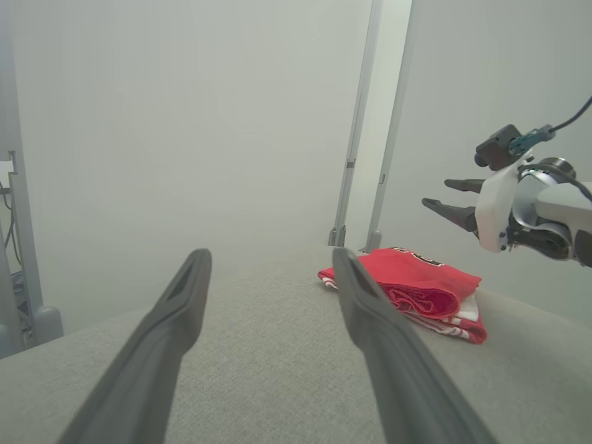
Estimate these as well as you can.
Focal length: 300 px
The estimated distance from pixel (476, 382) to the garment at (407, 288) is 11.2cm.
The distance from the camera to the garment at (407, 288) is 35.7cm.
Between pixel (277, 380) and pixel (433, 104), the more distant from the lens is pixel (433, 104).
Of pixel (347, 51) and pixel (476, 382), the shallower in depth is pixel (476, 382).
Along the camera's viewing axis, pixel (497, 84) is 78.2cm out.
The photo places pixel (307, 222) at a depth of 100.7cm.
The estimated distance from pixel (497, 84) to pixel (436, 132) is 17.8cm.
